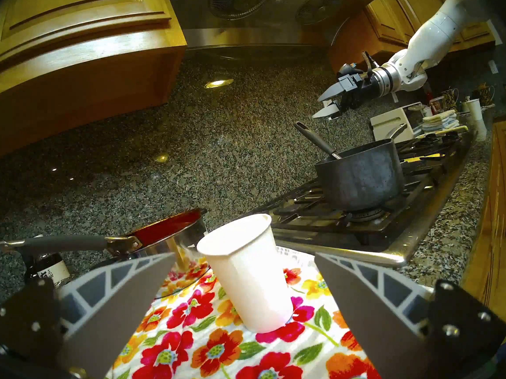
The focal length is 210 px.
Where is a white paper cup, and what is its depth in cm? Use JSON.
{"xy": [247, 271], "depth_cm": 18.9}
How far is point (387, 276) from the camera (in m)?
0.071
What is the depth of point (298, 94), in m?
0.928
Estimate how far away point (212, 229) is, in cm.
70.9
